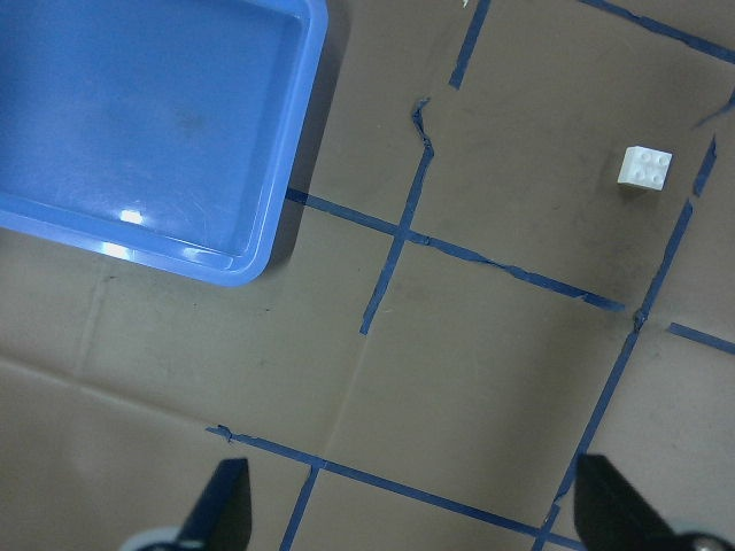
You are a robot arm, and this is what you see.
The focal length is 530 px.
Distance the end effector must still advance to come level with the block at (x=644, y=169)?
0.309 metres
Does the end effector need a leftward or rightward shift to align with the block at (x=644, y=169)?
Right
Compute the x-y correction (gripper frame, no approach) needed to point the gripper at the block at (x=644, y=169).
0.221 metres to the right / 0.115 metres up
